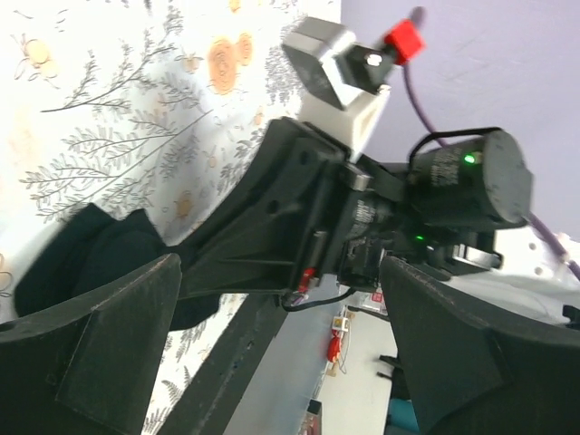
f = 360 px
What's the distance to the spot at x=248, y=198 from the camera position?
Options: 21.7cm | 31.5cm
21.7cm

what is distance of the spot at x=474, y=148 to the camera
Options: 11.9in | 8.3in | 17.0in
8.3in

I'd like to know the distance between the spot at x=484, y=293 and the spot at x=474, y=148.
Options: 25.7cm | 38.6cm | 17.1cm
25.7cm

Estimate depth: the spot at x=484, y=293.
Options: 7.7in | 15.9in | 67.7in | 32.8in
15.9in

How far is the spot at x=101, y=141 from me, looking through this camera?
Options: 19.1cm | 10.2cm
19.1cm

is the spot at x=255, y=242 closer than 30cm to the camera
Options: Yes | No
Yes

